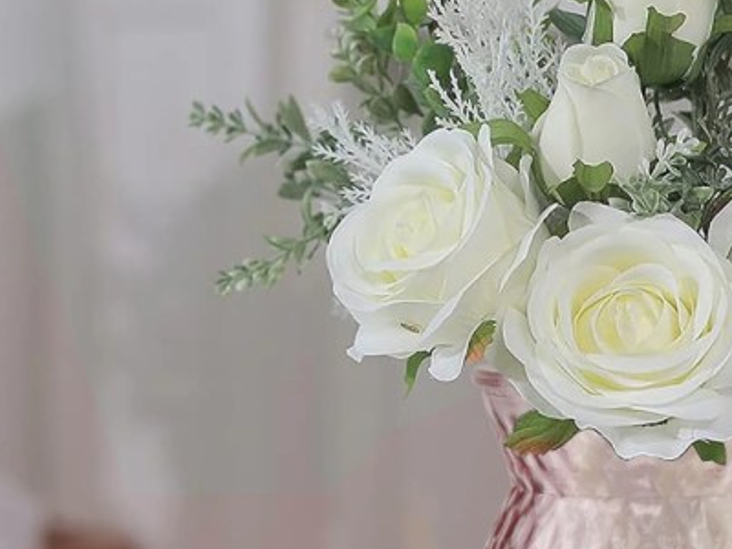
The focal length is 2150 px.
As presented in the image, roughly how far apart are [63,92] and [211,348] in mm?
301

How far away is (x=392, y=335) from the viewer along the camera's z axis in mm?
746

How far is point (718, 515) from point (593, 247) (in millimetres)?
138

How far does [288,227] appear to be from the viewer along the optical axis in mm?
2024

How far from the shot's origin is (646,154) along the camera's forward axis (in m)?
0.75

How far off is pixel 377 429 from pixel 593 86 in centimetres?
121

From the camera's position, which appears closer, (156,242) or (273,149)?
(273,149)

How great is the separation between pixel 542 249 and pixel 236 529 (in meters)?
1.36

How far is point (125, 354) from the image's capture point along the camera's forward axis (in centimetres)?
212

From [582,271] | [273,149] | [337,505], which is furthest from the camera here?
[337,505]

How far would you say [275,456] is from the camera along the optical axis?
80.8 inches

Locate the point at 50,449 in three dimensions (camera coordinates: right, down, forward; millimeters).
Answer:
(-319, 176, 2169)

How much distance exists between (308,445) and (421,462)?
0.19 meters

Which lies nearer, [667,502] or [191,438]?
[667,502]

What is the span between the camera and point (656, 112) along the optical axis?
0.79 metres

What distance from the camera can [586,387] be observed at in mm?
713

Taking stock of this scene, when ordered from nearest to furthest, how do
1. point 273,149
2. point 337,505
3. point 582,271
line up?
1. point 582,271
2. point 273,149
3. point 337,505

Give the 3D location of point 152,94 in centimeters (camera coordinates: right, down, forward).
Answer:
(-21, -17, 208)

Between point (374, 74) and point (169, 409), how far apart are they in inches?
49.9

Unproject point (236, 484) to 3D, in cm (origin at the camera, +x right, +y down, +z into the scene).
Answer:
(-12, 20, 207)

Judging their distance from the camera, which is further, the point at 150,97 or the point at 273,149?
the point at 150,97

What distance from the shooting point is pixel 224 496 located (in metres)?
2.08

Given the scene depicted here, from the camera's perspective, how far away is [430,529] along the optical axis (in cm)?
187
